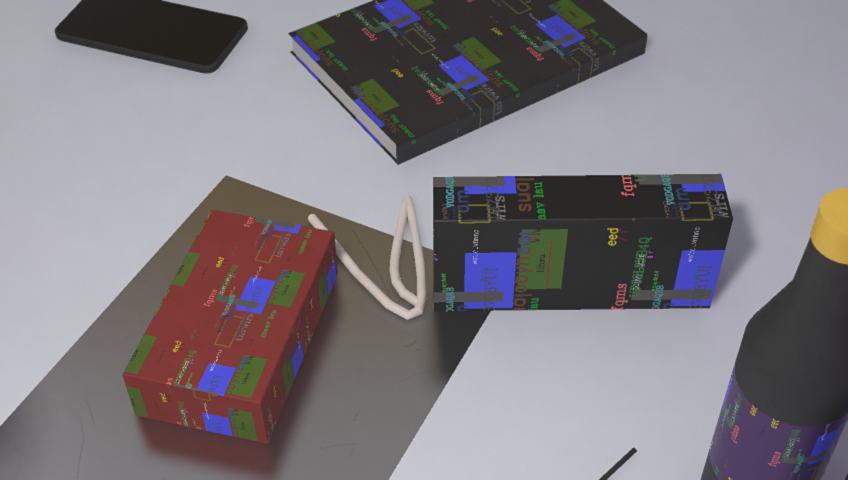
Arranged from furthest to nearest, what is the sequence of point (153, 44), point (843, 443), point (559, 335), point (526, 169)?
point (153, 44), point (526, 169), point (559, 335), point (843, 443)

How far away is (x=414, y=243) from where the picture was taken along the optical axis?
2.642 ft

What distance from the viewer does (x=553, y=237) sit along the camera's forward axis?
720 mm

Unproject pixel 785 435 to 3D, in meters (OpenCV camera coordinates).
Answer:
(0.176, 0.095, 0.577)

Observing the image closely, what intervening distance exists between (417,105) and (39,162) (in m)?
0.28

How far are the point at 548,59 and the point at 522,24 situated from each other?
4.9 cm

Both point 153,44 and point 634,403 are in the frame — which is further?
point 153,44

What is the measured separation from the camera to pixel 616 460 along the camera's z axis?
691 millimetres

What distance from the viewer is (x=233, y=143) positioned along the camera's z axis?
2.907ft

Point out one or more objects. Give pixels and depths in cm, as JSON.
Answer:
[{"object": "phone", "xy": [154, 32], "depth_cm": 96.8}]

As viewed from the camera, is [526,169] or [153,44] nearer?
[526,169]

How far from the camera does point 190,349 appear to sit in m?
0.70

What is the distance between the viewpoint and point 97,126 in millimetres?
900

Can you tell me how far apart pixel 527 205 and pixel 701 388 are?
156mm

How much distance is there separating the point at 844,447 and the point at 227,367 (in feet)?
1.20

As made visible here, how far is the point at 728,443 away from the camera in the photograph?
61.3 cm

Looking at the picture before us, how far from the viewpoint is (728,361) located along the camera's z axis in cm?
74.1

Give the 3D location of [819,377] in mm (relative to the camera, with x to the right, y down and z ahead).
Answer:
(183, 64, 547)
